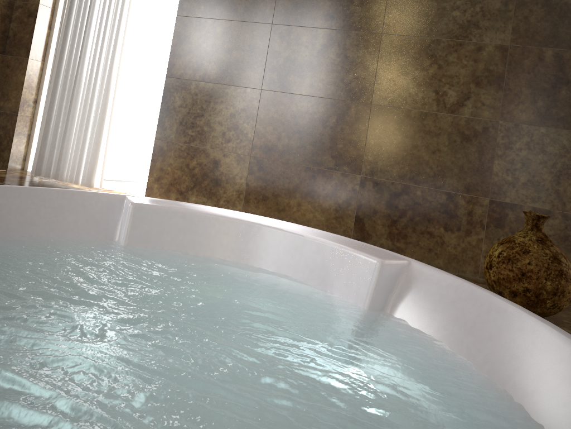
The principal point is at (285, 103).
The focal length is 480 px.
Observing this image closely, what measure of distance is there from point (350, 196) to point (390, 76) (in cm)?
63

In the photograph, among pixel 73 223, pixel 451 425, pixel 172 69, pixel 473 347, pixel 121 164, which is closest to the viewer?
pixel 451 425

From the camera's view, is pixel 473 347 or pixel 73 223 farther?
pixel 73 223

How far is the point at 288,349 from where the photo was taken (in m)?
0.96

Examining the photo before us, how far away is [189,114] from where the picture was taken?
105 inches

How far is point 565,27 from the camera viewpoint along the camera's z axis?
2.17 m

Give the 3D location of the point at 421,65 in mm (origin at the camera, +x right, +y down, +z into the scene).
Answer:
(659, -183, 2338)

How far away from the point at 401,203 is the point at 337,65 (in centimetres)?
75

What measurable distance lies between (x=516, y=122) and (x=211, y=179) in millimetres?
1542

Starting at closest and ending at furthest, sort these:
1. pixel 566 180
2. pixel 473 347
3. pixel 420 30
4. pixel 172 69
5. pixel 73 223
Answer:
1. pixel 473 347
2. pixel 73 223
3. pixel 566 180
4. pixel 420 30
5. pixel 172 69

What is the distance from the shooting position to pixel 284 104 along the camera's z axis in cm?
252

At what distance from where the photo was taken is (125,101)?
3526 millimetres

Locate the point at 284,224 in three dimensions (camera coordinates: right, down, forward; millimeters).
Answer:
(-3, 398, 1584)

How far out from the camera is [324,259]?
4.69 feet

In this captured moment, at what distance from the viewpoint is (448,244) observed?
2.22m

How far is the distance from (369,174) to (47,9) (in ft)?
7.61

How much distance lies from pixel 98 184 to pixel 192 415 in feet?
7.53

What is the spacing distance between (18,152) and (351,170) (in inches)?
84.2

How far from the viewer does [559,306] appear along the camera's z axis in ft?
4.05

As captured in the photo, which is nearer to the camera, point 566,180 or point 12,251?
point 12,251

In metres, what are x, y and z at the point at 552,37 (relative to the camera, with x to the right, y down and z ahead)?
(1.21, -0.30, 2.18)

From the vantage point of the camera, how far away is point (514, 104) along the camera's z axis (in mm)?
2199

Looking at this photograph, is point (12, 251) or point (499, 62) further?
point (499, 62)
